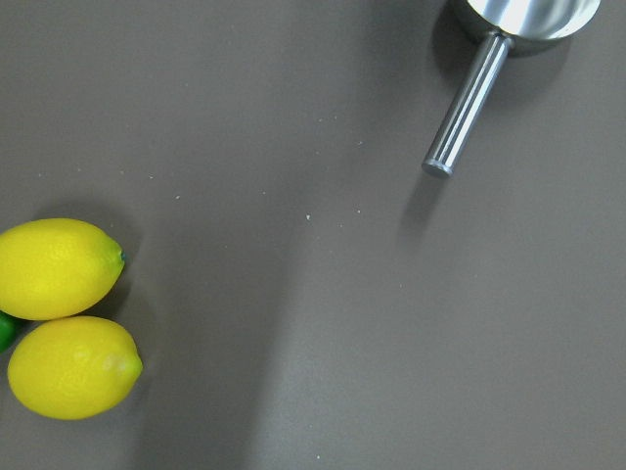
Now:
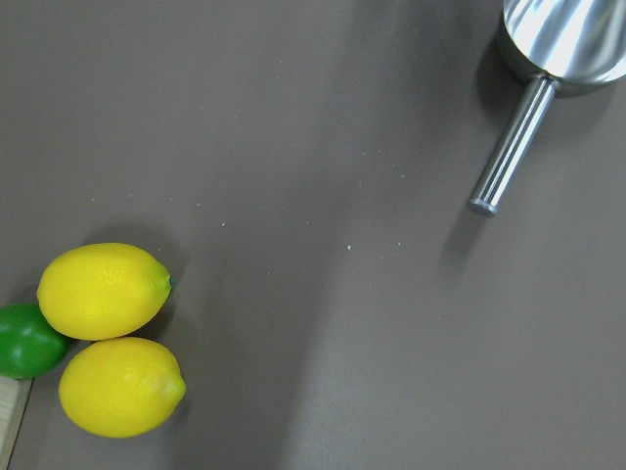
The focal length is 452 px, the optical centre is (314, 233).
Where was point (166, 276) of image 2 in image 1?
[118, 251]
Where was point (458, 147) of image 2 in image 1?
[415, 111]
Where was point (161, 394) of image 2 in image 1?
[116, 371]
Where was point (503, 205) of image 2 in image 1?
[458, 166]
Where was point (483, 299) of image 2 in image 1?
[444, 264]
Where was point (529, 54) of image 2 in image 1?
[483, 11]
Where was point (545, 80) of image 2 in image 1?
[498, 37]
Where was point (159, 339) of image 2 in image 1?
[115, 317]
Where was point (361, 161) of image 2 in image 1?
[318, 127]
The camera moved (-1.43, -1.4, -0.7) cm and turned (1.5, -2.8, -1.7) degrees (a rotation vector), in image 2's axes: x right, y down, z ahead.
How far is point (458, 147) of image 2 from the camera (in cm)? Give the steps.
Same point in image 1: (415, 111)
Lens distortion: small
With the camera's turn undone = (415, 111) rotated by (-1.5, 2.8, 1.7) degrees = (441, 126)
Disparity in y = 126 - 147 = -21 px
Pixels from centre = 126 - 233 = -107 px
Depth = (focal length × move down - pixels from centre × move ahead) / disparity = (452 × (-1.4) - (-107) × (-0.7)) / (-21) = (-632.8 - 74.9) / (-21) = -707.7 / (-21) = 33.7 cm
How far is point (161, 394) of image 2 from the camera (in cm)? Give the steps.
Same point in image 1: (116, 371)
Lens distortion: small
With the camera's turn undone = (116, 371) rotated by (-1.5, 2.8, 1.7) degrees = (136, 376)
Disparity in x = 136 - 161 = -25 px
Pixels from centre = 136 - 314 = -178 px
Depth = (focal length × move right - pixels from centre × move ahead) / disparity = (452 × (-1.43) - (-178) × (-0.7)) / (-25) = (-646.36 - 124.6) / (-25) = -770.96 / (-25) = 30.8 cm
